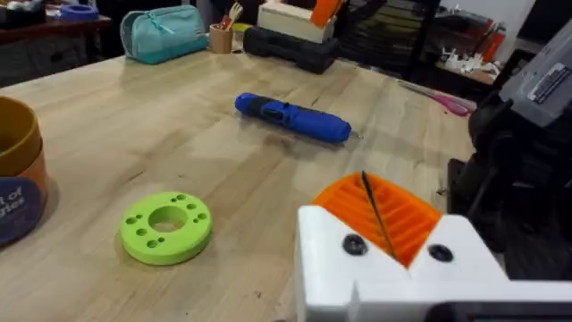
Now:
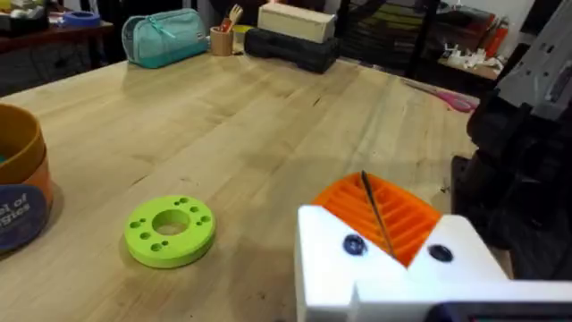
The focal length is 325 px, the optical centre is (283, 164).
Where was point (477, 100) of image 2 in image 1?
[474, 104]
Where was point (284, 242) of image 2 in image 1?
[281, 242]
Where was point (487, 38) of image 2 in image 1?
[484, 43]
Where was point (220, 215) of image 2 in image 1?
[217, 212]
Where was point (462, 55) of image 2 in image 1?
[459, 59]
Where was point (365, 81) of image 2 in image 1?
[363, 83]
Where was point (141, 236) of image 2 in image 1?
[137, 232]
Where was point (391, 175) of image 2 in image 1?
[388, 177]
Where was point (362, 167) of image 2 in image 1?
[361, 168]
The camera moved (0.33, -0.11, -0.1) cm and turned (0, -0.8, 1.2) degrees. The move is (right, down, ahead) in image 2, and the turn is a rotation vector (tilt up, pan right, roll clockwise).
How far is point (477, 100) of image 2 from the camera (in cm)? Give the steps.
Match in image 1: (474, 104)
Lens distortion: small
With the camera's turn undone = (474, 104) rotated by (0, 0.8, -1.2) degrees = (479, 99)
Parallax in x = 479 − 477 = 2 px, too small to triangulate
Estimated depth ≈ 86.4 cm
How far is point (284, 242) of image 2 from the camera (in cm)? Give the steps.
Match in image 1: (281, 242)
Lens distortion: small
With the camera's turn undone = (281, 242) rotated by (0, 0.8, -1.2) degrees = (287, 242)
Parallax in x = 287 − 284 = 3 px, too small to triangulate
Estimated depth ≈ 37.0 cm
